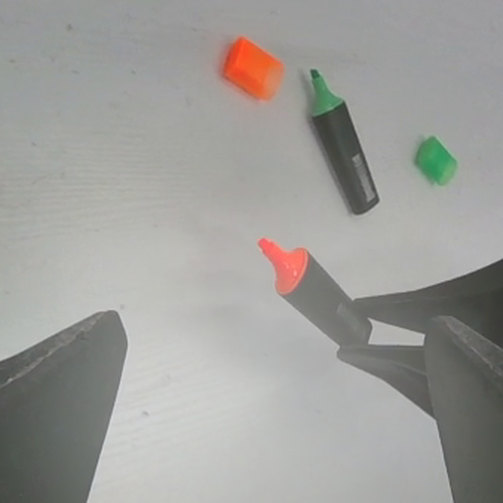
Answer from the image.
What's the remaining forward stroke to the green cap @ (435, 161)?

About 263 millimetres.

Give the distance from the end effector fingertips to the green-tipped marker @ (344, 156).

About 250 millimetres.

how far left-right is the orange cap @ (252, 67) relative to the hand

20 millimetres to the left.

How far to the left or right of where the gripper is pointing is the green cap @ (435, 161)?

113 millimetres to the right.

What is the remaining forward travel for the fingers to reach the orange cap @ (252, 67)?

About 219 millimetres.

